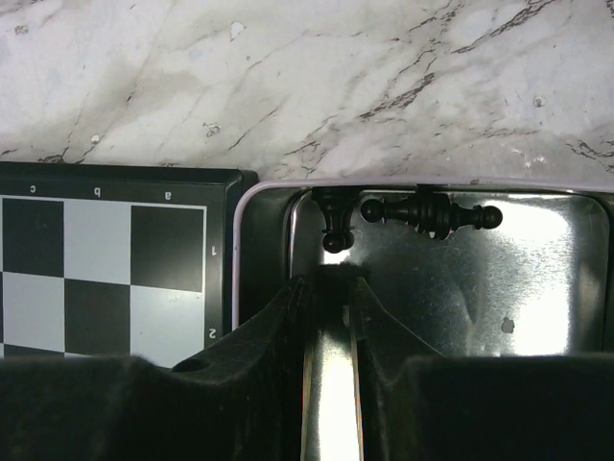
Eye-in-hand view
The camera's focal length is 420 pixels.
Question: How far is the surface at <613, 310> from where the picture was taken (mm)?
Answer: 130mm.

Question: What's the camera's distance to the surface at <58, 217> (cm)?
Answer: 17.9cm.

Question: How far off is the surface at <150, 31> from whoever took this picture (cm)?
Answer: 18.1cm.

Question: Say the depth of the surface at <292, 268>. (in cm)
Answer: 16.4cm.

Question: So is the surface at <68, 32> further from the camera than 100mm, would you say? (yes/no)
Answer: Yes.

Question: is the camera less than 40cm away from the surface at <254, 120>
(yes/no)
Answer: Yes.

